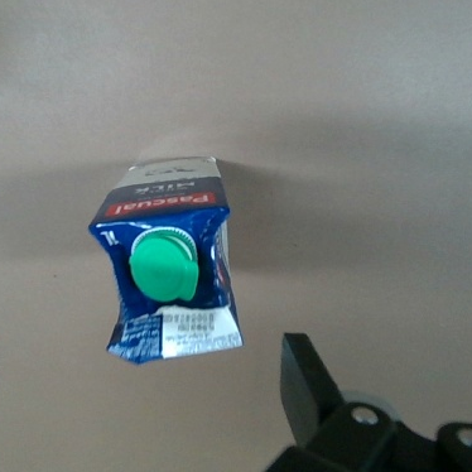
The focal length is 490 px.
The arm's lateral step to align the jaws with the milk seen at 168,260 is 1.0 cm to the right.
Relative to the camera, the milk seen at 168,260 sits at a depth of 22.7 cm.
